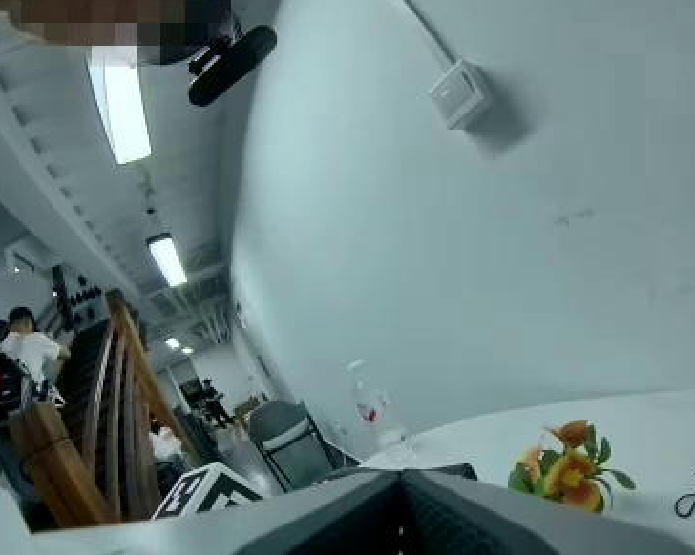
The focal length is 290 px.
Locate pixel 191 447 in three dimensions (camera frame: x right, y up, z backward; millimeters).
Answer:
(-1668, -1659, -2553)

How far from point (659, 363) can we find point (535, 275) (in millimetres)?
254

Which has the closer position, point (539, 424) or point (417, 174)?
point (539, 424)

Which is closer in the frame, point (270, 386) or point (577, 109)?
point (577, 109)

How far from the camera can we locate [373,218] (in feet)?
2.638

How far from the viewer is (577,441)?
7.25 inches

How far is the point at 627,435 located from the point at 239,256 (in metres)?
2.873

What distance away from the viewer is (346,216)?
922 millimetres

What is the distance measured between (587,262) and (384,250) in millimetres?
520

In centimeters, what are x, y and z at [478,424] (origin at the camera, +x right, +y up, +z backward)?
(26.8, -30.4, -50.9)

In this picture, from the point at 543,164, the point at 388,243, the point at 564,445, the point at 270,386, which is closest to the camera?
the point at 564,445

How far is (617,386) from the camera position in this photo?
0.334 metres

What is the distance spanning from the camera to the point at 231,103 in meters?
1.592

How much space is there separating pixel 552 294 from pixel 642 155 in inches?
10.24

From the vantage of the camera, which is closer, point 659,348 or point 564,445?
point 564,445

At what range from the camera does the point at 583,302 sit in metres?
0.373

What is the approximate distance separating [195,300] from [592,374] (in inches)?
178.03

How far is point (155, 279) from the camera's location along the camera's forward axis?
11.841 feet

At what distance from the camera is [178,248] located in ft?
10.710

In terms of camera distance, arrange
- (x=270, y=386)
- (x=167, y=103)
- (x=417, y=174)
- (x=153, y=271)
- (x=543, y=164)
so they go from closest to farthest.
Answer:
(x=543, y=164) < (x=417, y=174) < (x=167, y=103) < (x=153, y=271) < (x=270, y=386)

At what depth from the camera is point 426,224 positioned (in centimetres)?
63.8

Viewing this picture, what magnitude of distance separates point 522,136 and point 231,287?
150.04 inches

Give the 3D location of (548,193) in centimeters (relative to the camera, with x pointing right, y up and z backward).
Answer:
(30.6, 14.3, -38.6)
